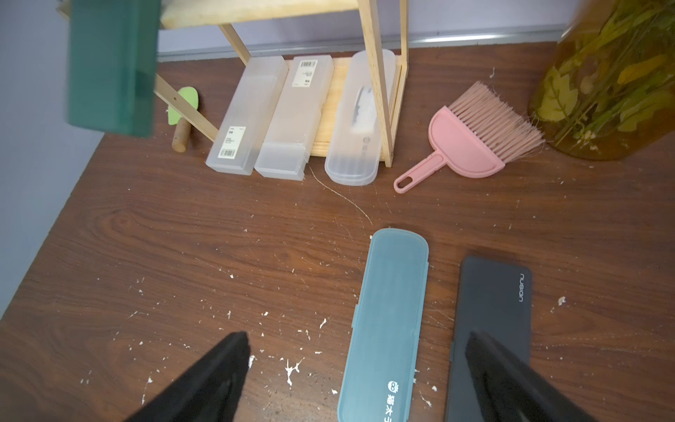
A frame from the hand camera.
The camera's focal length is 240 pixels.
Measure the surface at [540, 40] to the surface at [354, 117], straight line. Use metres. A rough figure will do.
0.32 m

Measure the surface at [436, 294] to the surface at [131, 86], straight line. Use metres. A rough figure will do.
0.36 m

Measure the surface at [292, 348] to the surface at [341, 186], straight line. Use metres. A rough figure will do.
0.22 m

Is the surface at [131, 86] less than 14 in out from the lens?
yep

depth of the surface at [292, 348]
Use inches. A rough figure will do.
12 in

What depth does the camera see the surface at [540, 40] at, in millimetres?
380 mm

